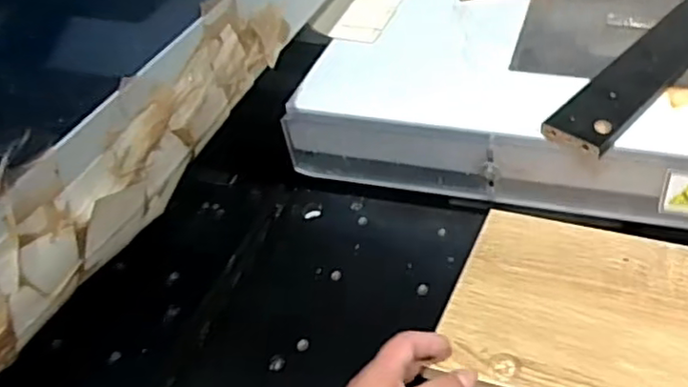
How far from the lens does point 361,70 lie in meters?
0.67

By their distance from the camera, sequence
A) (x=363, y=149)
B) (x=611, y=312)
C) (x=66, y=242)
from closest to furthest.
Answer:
(x=66, y=242) → (x=611, y=312) → (x=363, y=149)

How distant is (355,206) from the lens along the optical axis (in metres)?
0.69

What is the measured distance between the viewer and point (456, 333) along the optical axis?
51.0 cm

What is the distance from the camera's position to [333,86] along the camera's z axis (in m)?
0.66

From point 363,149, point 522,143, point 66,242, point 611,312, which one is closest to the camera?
point 66,242

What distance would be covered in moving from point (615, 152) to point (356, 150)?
0.811ft

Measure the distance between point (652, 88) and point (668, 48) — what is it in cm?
6.7

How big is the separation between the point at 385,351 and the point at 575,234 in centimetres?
23.8

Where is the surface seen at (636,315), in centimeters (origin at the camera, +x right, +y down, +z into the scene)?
(23.4, 9.8, 49.4)

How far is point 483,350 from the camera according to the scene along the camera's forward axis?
494 mm

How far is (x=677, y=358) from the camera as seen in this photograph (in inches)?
17.99

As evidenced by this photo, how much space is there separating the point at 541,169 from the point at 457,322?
160 mm

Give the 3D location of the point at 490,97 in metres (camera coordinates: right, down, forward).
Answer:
(0.142, -0.092, 0.610)

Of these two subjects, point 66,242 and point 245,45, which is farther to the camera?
point 245,45

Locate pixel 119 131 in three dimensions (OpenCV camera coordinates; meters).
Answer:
(-0.139, -0.041, 0.453)

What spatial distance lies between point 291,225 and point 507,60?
0.913 feet

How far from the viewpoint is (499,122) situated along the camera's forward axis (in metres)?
0.58

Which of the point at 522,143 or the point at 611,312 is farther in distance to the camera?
the point at 522,143

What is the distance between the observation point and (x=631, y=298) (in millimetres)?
509

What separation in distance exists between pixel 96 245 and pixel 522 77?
1.303ft

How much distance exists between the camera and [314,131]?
652 mm
